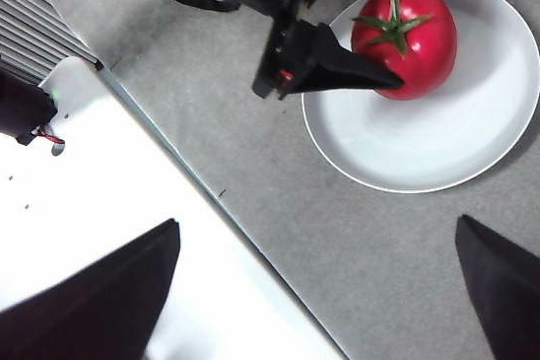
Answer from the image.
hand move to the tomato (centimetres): 5.9 right; 2.1 up; 20.0 forward
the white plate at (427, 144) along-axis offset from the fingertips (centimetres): 21.1
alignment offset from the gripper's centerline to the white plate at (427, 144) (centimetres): 8.4 right; 6.7 down
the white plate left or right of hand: right
